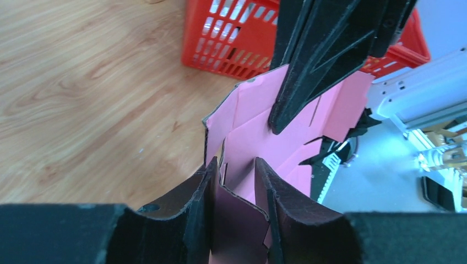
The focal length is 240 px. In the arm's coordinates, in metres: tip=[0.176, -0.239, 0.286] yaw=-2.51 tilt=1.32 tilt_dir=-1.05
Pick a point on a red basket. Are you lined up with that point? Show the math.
Red basket: pixel (229, 38)
Going straight down, the gripper lands at: (235, 161)
Error right in the image: about 0.050 m (measured in the arm's xy plane; from this camera angle, the point appears left of the landing spot)
Error up in the image: about 0.257 m
Image right, in the arm's axes = (cos(yaw), sin(yaw)) = (cos(-2.51), sin(-2.51)) = (-0.807, -0.590)
Image up, in the arm's axes = (-sin(yaw), cos(yaw)) = (0.590, -0.807)
Move = error right * image right + error up * image up = 0.050 * (-0.807, -0.590) + 0.257 * (0.590, -0.807) = (0.111, -0.237) m
Goal = tip + move = (0.176, -0.239) + (0.111, -0.237) = (0.287, -0.476) m
Distance to move = sqrt(0.111^2 + (-0.237)^2) = 0.262 m
Lined up (within 0.02 m)? 0.262 >= 0.02, so no
